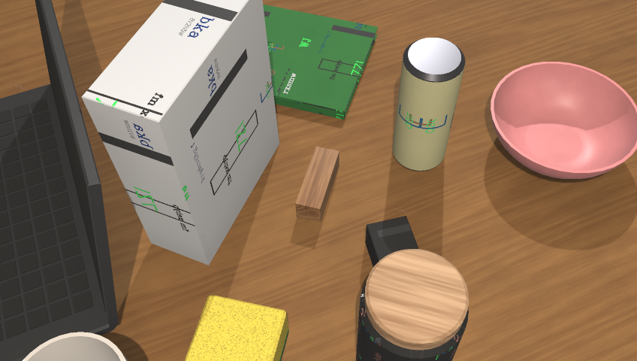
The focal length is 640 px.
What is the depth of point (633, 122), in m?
0.617
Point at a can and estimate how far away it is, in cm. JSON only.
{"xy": [427, 102], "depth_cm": 55.1}
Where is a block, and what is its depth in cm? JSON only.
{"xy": [317, 184], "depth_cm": 60.1}
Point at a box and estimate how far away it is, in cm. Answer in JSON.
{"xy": [189, 119], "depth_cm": 45.7}
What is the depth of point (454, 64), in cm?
53.4
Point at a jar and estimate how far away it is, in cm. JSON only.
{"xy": [412, 309], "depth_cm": 39.9}
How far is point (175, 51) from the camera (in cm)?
45.5
